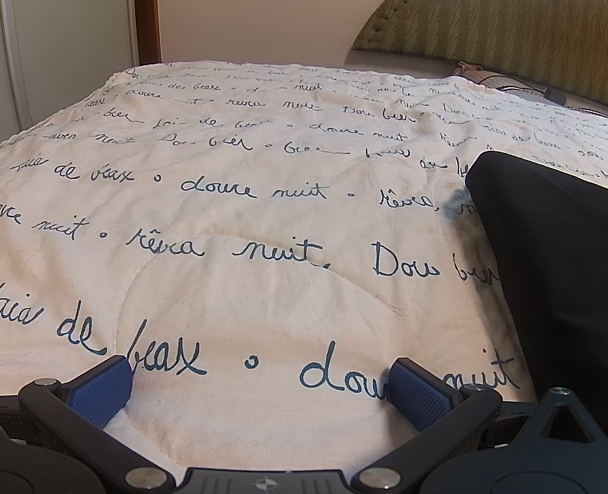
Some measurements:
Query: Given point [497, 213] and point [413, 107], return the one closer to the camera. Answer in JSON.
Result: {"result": "point [497, 213]"}
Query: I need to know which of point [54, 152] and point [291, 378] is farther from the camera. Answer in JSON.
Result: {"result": "point [54, 152]"}
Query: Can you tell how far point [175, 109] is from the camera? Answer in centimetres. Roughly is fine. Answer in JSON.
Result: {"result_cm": 39}
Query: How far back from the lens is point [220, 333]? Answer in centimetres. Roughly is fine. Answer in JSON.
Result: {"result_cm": 15}
